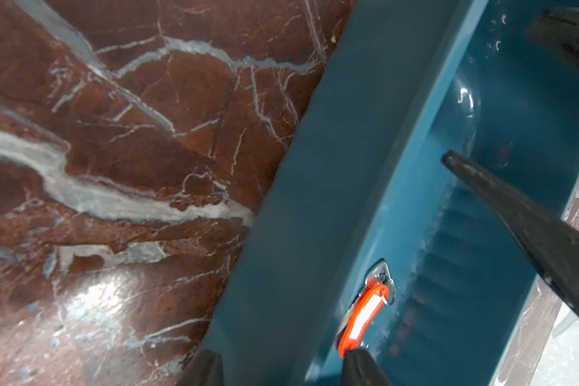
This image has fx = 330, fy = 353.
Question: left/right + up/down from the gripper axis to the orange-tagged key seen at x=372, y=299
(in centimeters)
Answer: Shift 5.5 cm right and 6.1 cm down.

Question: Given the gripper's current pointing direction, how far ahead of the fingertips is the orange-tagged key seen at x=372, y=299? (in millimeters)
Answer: 84 mm.

